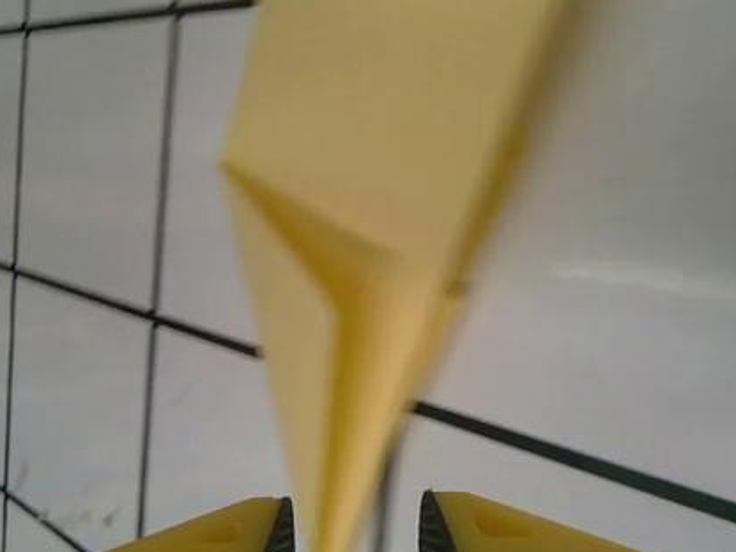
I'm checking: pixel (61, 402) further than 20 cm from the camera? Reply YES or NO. YES.
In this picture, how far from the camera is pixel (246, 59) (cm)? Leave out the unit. 20
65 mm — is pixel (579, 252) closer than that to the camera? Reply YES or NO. NO.
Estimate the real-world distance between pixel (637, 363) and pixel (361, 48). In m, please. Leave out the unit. 0.10
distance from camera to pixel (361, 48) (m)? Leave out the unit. 0.17
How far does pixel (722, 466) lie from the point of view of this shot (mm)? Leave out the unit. 129
